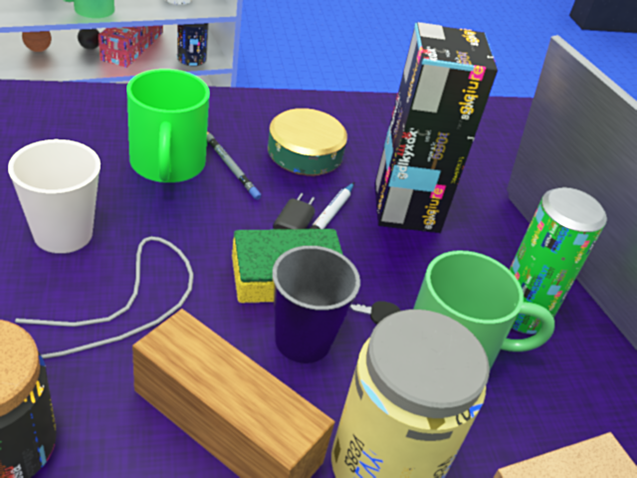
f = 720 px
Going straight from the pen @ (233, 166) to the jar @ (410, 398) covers 408 mm.
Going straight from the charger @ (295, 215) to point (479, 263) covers 190 mm.
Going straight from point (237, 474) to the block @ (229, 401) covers 60 mm.
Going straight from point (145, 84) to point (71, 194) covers 187 mm.
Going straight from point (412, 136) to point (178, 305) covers 259 mm.
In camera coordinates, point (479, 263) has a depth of 610 mm.
